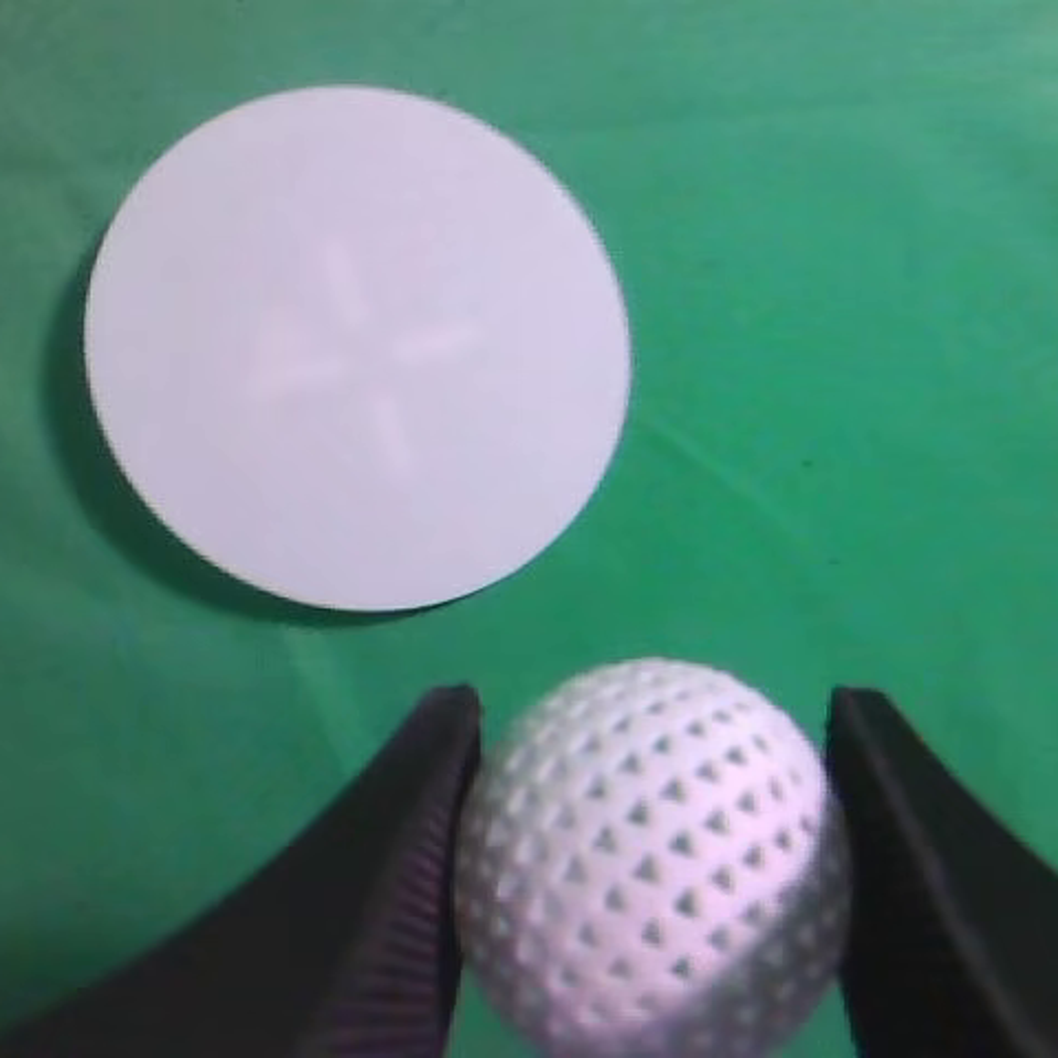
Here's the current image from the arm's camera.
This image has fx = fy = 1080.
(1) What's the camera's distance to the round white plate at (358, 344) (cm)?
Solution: About 24.8 cm.
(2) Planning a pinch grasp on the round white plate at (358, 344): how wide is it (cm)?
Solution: Around 12.0 cm across.
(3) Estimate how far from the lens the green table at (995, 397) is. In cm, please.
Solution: I'd estimate 24.9 cm.
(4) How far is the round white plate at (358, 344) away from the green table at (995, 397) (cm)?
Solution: Just about 14.6 cm.
